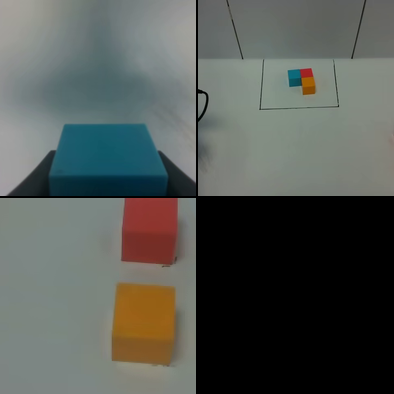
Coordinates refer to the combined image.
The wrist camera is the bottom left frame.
1. What's the camera's distance to the orange block at pixel (145, 324), in cm?
36.5 centimetres
2. Find out if the point at (162, 364) is farther than 70 centimetres from the camera
Reply YES or NO.
NO
3. Tell me how far into the scene the red block at pixel (150, 226) sits, measured from the camera. (Unit: cm)
40.7 centimetres
4. Which is farther away in this picture, the point at (126, 287) or the point at (32, 259)?
the point at (32, 259)
